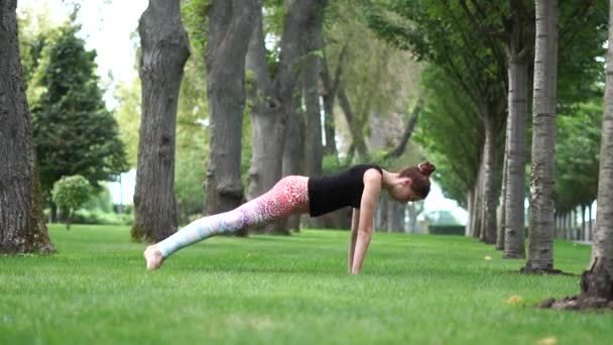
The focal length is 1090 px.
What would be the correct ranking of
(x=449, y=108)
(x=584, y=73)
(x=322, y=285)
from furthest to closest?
(x=449, y=108) → (x=584, y=73) → (x=322, y=285)

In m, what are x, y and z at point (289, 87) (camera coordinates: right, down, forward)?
(-0.50, -2.55, 32.72)

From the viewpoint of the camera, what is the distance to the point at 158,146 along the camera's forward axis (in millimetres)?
21047

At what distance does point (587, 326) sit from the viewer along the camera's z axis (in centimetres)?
666

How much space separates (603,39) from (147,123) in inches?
481

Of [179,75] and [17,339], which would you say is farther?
[179,75]

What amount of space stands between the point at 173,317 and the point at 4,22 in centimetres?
925

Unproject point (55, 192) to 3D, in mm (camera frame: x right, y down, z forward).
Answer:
(-8101, 636, 35406)

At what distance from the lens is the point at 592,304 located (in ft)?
25.6

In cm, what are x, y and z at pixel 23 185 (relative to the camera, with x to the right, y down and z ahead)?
(-375, 17, 1452)

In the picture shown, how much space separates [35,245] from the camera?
576 inches

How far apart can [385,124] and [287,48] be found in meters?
30.1

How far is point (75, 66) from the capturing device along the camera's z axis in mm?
58438

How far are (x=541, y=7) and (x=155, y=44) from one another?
8988mm

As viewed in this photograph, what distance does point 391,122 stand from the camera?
203ft

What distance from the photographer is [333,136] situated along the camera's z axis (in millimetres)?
59469

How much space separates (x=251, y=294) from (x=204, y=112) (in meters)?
40.7

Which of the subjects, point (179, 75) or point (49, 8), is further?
point (49, 8)

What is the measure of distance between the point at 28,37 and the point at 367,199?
45830 millimetres

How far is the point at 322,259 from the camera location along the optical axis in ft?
53.0

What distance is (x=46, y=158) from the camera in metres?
56.2

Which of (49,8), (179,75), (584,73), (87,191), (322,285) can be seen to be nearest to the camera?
(322,285)

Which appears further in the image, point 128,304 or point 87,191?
point 87,191
